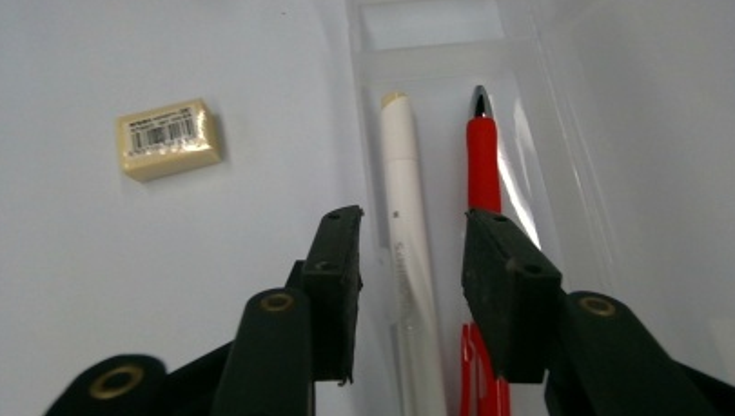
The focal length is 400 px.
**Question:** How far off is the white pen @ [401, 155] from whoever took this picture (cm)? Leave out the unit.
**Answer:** 14.1

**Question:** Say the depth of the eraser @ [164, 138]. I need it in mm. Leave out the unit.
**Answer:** 144

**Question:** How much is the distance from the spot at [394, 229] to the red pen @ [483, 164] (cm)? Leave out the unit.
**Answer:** 4.1

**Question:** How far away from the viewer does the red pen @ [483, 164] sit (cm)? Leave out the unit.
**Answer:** 14.2

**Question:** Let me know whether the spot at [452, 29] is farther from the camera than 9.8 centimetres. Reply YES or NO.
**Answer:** YES

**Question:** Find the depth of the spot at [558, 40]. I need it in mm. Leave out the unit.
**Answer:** 170

